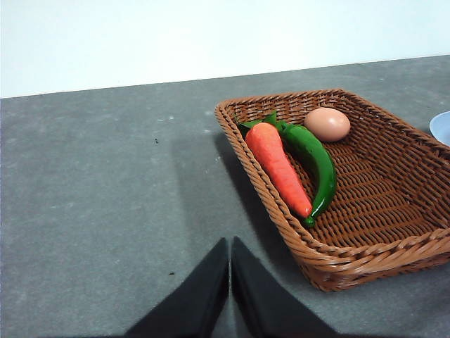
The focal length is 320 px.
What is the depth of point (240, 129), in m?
0.41
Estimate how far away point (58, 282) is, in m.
0.26
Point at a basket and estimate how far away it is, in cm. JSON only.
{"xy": [281, 226], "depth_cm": 22.0}
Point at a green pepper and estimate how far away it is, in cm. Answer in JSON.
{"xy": [317, 165], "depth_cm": 33.5}
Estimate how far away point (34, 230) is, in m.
0.32
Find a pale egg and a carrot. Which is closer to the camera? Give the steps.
Pale egg: at (328, 124), depth ≈ 41.1 cm
Carrot: at (278, 167), depth ≈ 32.1 cm
Depths: 32.1 < 41.1
Closer to the camera: carrot
